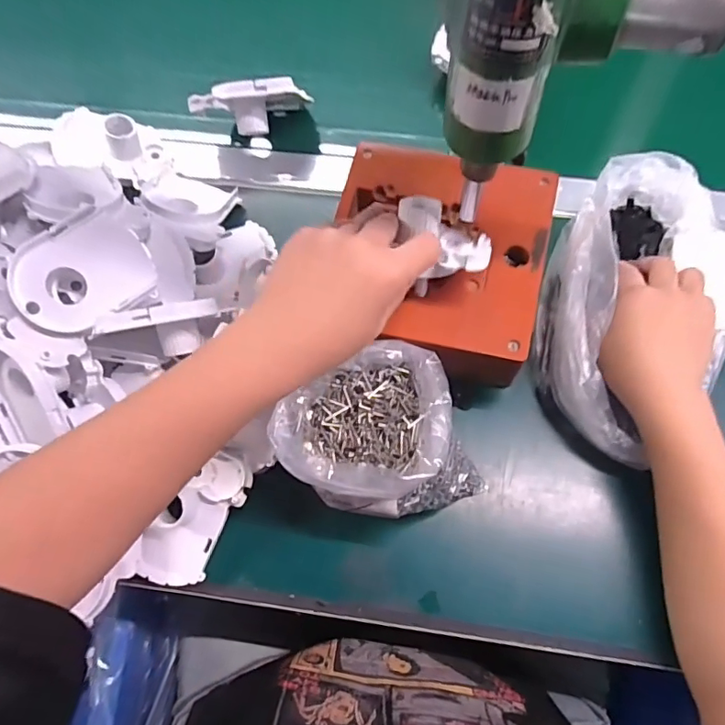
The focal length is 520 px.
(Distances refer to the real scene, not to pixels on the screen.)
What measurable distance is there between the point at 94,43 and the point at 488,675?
1.37 meters

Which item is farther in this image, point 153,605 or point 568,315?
point 153,605

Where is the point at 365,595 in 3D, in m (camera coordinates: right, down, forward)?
(0.003, 0.167, 0.345)

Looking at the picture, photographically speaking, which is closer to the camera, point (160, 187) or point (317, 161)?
point (160, 187)

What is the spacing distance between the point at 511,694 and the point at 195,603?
0.34 meters

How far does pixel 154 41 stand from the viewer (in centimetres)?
123.6

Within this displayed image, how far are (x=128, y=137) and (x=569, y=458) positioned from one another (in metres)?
0.45

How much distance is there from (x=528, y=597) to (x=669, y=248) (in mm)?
289

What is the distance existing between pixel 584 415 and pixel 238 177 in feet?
1.31

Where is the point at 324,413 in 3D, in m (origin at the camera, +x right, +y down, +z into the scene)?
(-0.024, 0.036, 0.331)

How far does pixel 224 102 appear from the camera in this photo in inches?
18.99

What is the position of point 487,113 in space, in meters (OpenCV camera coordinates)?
(0.057, -0.109, 0.250)

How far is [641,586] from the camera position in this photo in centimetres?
33.4

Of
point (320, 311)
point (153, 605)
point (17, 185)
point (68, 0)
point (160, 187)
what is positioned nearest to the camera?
point (320, 311)

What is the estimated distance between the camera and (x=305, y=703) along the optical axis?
29.4 cm

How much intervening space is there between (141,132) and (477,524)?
0.44 metres

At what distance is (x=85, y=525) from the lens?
0.25m

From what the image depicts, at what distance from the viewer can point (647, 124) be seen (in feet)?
3.01

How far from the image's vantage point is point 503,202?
384mm

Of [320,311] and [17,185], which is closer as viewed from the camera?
[320,311]

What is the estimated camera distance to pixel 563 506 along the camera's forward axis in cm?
36.0

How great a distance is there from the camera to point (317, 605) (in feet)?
1.13

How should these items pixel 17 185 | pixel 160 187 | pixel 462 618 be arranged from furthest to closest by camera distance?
1. pixel 160 187
2. pixel 17 185
3. pixel 462 618
